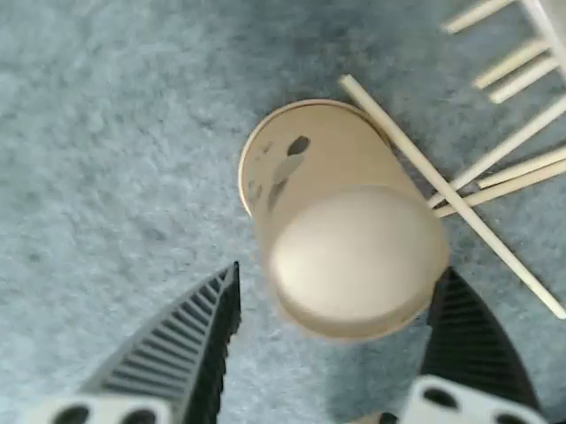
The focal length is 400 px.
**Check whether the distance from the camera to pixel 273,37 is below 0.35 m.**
Yes

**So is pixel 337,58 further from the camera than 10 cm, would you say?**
Yes

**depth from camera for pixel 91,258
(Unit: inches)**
8.0

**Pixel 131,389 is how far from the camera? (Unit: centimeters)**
7.9

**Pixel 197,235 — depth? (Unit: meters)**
0.195

